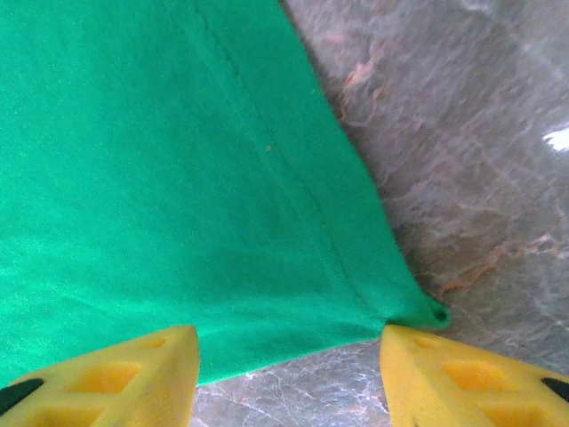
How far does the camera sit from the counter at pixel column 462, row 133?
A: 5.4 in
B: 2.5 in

B: 2.5 in

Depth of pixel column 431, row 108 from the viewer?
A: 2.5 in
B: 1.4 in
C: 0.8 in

A: 2.5 in

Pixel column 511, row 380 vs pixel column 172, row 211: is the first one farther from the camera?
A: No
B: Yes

A: No

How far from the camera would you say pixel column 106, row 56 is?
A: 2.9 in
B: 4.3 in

A: 2.9 in

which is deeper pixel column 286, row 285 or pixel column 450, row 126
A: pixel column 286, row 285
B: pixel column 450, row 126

A: pixel column 286, row 285

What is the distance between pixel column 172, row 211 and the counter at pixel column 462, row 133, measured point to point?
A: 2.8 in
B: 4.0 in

A: 2.8 in

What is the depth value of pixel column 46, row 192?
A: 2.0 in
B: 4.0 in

B: 4.0 in

